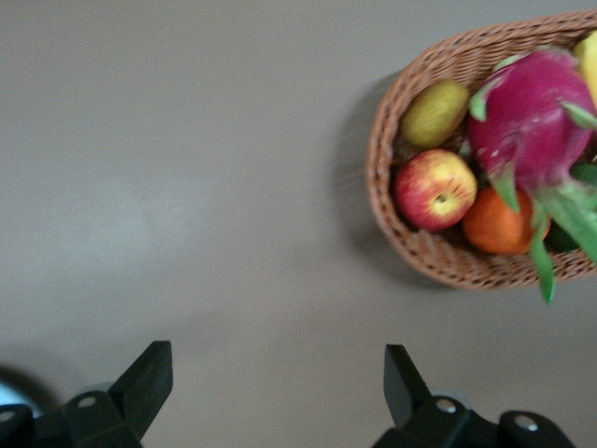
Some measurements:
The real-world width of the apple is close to 7.0 cm.
